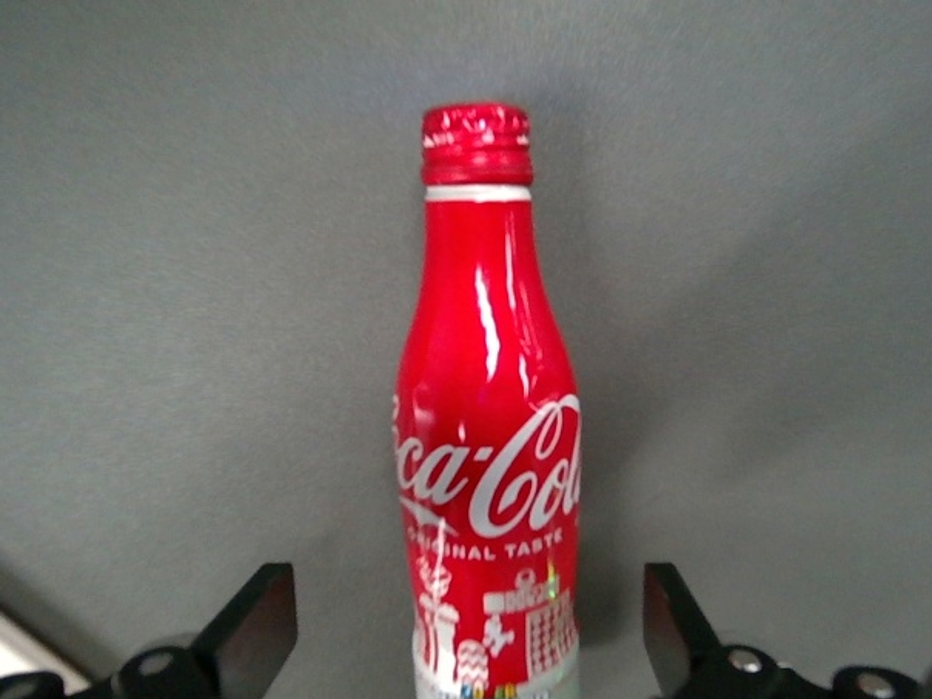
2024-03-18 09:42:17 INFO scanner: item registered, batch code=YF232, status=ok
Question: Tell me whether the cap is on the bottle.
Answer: Yes, it is

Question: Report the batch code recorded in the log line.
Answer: The batch code is YF232.

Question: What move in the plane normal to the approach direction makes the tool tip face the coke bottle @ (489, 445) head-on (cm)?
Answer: Move the gripper 0.7 cm right and 3.8 cm up.

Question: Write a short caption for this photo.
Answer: Red Coca-Cola bottle between gripper fingers

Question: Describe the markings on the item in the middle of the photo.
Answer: White lettering and illustrations on red

